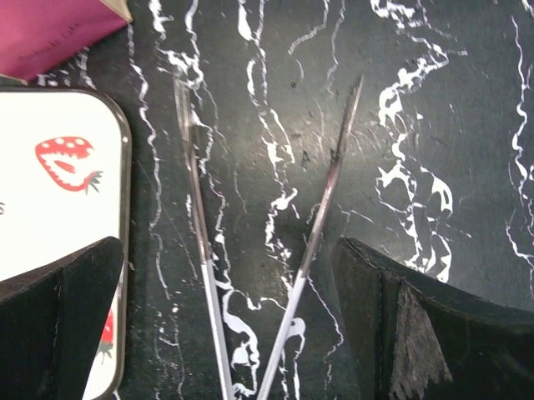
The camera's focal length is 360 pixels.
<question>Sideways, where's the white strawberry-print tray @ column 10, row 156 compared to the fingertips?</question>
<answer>Left: 19.3 centimetres</answer>
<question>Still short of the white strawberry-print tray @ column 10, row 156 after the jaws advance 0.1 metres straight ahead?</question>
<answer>Yes</answer>
